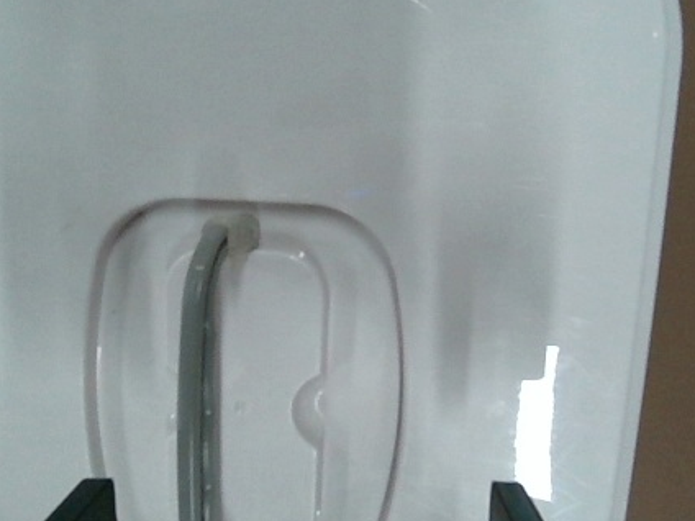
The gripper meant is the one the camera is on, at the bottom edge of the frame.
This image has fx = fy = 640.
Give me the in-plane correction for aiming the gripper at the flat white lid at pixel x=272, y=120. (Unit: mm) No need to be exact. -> 9 mm left, 104 mm up
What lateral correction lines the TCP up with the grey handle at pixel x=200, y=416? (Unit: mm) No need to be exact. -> 28 mm left
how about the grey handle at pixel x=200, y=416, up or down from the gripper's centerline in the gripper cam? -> Up
